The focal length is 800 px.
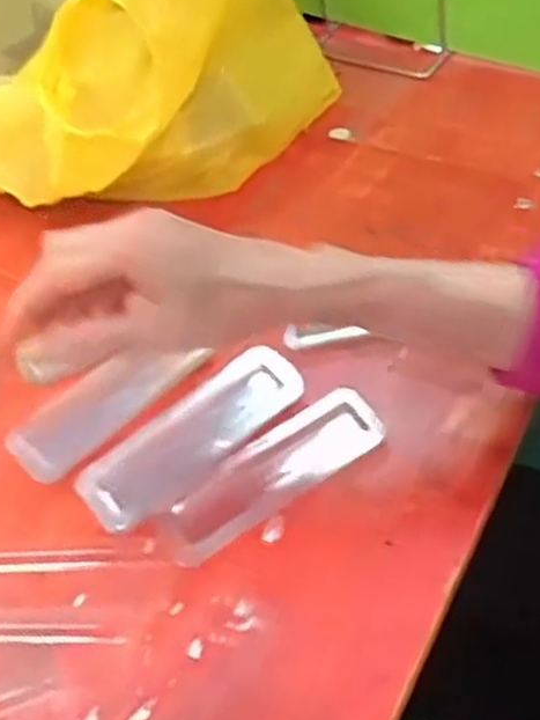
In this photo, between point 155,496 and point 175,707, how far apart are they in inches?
4.45

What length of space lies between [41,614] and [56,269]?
0.187 metres

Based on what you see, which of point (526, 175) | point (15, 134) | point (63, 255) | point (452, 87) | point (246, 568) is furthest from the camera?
point (452, 87)

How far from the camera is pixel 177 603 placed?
0.461 metres

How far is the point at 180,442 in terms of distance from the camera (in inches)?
20.04

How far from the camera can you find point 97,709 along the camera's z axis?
1.424ft

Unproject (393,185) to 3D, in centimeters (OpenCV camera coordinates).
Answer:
(10.6, -14.9, 65.8)

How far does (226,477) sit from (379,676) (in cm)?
14.5

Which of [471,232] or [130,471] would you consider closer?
[130,471]

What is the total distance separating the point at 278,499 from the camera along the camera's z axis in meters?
0.485

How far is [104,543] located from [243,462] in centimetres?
8.7

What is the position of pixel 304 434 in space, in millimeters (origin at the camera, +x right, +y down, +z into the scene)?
(24, 43, 506)

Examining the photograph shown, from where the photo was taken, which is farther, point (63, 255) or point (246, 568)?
point (246, 568)

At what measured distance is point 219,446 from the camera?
1.665 feet

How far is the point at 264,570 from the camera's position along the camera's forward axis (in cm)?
46.3

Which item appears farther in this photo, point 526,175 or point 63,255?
point 526,175

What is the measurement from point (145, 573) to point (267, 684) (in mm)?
92

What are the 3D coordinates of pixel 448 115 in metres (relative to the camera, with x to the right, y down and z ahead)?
(0.165, -0.227, 0.697)

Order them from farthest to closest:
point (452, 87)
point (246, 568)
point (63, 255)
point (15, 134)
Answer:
point (452, 87)
point (15, 134)
point (246, 568)
point (63, 255)

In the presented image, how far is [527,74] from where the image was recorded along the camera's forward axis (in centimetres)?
71.6

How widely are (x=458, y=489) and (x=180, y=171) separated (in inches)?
13.81

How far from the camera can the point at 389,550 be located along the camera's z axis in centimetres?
45.6

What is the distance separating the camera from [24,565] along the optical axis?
48.8cm
